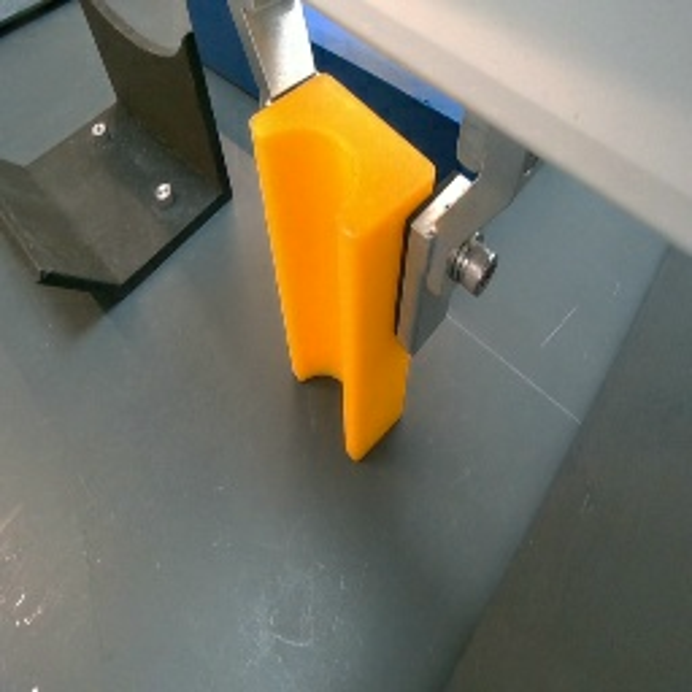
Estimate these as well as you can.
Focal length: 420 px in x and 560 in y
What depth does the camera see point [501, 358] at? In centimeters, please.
Somewhere near 19.8cm.
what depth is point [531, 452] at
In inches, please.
The camera is 7.0in from point [531, 452].
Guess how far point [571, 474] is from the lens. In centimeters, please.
16.0cm from the camera.
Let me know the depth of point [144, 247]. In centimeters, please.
Somewhere near 23.3cm.
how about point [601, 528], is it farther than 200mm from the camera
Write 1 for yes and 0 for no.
0
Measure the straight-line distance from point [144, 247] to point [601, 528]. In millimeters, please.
Around 233mm.
